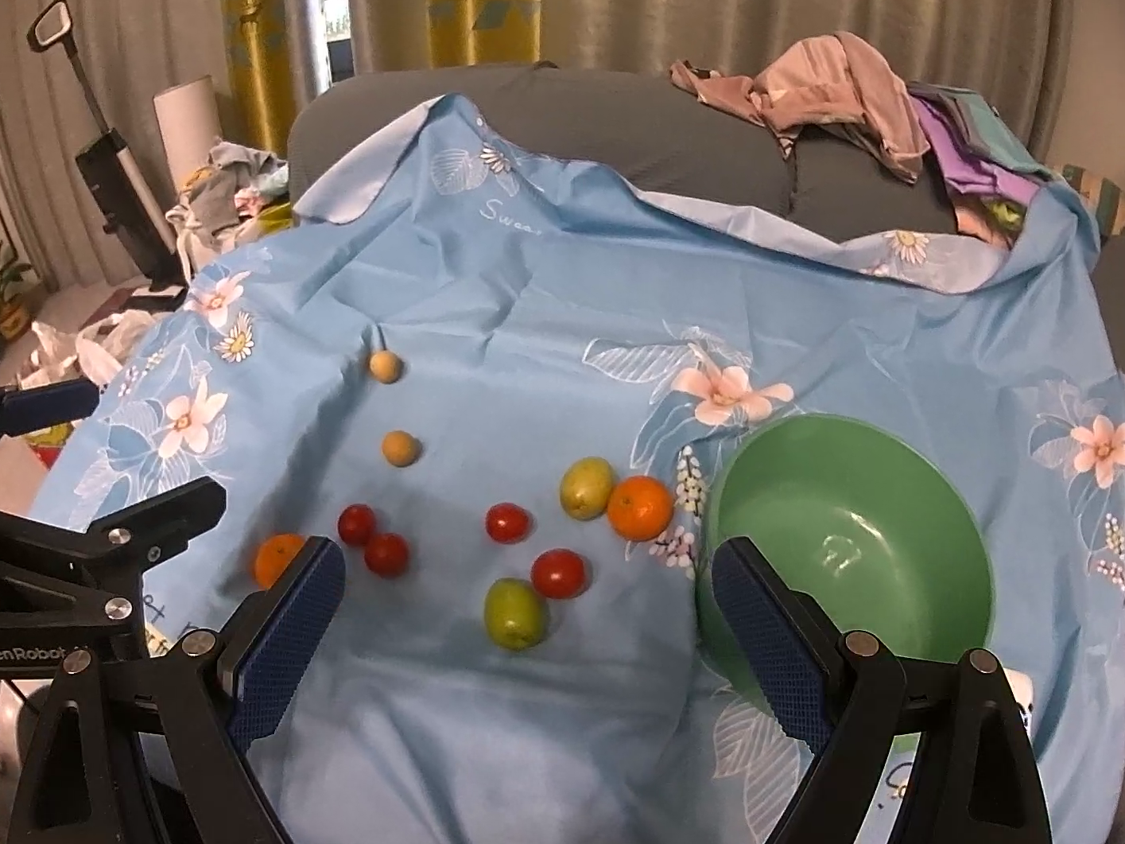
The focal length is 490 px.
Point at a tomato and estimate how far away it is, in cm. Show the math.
Pixel: (558, 573)
Opposite edges: (529, 574), (590, 574)
Size in pixels = 590 − 529 = 61 px
Actual size ≈ 3.6 cm
Depth = focal length × actual size ÷ size in pixels = 490 × 3.6 ÷ 61 = 28.9 cm
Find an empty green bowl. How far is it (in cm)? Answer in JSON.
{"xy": [851, 544], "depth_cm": 29.4}
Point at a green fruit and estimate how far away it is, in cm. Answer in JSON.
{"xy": [514, 613], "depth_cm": 25.0}
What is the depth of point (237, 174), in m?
0.664
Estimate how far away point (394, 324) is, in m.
0.429
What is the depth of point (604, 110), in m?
0.569
